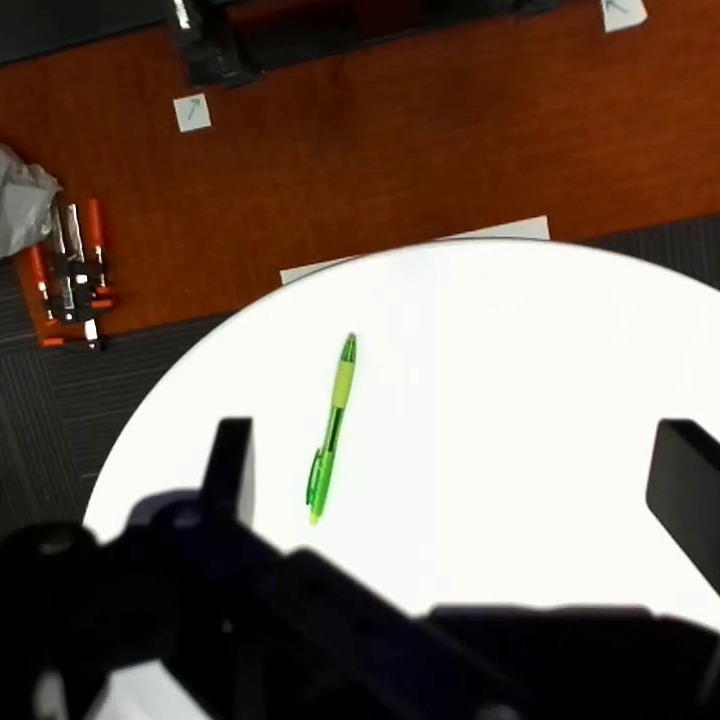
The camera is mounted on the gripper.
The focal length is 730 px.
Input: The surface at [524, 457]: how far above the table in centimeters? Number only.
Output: 0.0
